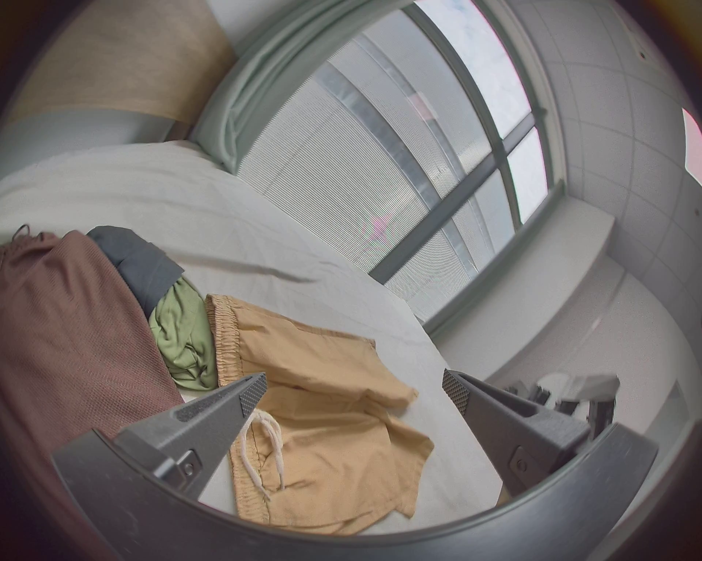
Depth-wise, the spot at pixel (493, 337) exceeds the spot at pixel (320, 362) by 3.9 ft.
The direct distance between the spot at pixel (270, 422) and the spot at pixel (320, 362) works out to 0.5 ft.
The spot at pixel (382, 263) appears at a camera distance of 4.7 ft.
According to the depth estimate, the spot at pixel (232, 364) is 0.6 ft from the camera.
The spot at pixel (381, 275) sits 4.7 ft from the camera.
